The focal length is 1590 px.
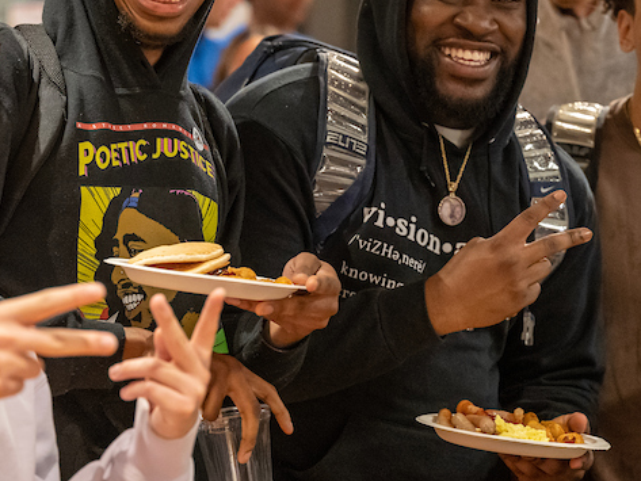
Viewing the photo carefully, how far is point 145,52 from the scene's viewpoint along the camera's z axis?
204 cm

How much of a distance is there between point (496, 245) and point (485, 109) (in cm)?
34

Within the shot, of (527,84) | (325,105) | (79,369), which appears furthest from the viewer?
(527,84)

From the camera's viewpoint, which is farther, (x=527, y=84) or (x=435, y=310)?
(x=527, y=84)

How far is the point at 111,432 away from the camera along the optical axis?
1.96 m

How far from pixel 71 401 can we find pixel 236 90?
0.70 m

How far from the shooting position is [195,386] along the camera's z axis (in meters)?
1.44

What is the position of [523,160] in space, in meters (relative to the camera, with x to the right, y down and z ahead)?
(0.30, -0.12, 2.37)

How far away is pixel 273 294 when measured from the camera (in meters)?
1.75

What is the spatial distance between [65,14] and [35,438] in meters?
0.69

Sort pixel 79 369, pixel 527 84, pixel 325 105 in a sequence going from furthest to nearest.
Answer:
pixel 527 84, pixel 325 105, pixel 79 369

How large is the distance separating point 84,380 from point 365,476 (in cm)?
50

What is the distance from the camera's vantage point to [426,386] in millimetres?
2246

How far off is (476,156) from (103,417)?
71 cm

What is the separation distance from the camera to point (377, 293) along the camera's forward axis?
2.10m

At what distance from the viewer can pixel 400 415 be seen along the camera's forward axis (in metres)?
2.23

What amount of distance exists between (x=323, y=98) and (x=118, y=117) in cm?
38

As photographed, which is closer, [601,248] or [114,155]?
[114,155]

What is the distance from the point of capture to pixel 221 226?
2.11 meters

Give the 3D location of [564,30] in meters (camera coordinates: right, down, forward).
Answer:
(0.48, -0.41, 3.14)

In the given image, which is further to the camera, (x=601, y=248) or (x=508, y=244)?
(x=601, y=248)

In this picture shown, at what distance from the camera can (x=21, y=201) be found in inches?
75.6

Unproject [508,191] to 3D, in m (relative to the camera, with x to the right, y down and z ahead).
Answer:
(0.28, -0.07, 2.34)
